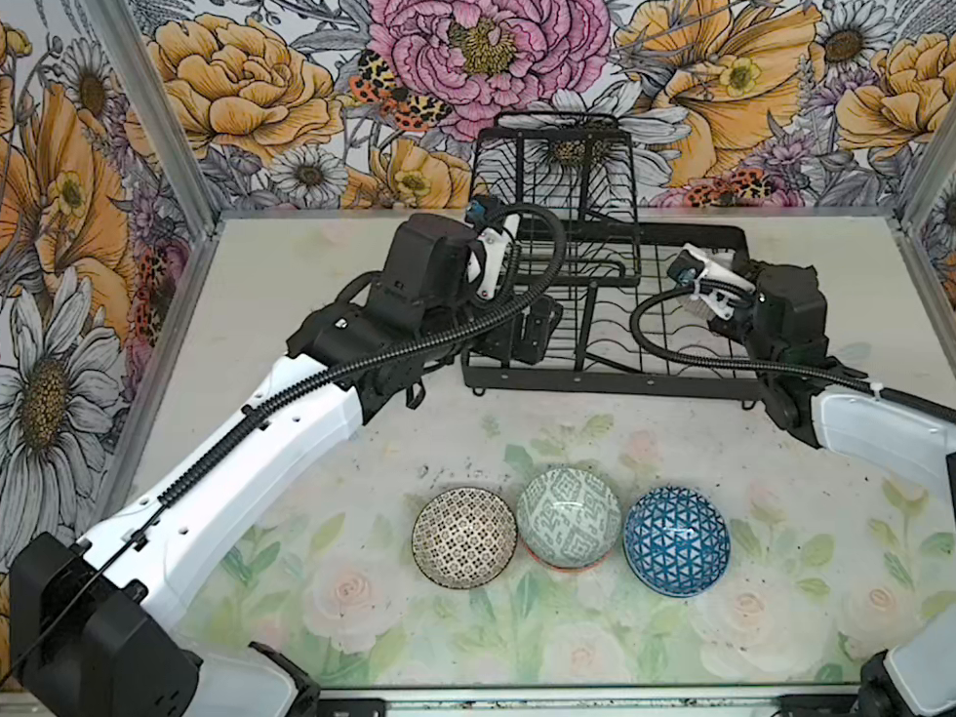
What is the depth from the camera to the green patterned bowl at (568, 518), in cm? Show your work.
Edges: (532, 555), (605, 482)
Physical size ≈ 11.6 cm
Size in pixels = √((605 − 532)² + (555 − 482)²) = 103 px
Focal length ≈ 740 px
Distance = focal length × physical size / size in pixels = 740 × 11.6 / 103 = 83.3 cm
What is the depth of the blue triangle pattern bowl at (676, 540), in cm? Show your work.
Edges: (636, 580), (716, 500)
Physical size ≈ 12.7 cm
Size in pixels = √((716 − 636)² + (580 − 500)²) = 113 px
Distance = focal length × physical size / size in pixels = 740 × 12.7 / 113 = 83.2 cm
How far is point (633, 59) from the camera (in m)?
1.06
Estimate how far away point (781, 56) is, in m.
1.05
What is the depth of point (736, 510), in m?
0.92
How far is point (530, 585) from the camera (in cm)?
85.6
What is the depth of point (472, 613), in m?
0.84
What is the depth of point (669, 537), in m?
0.86
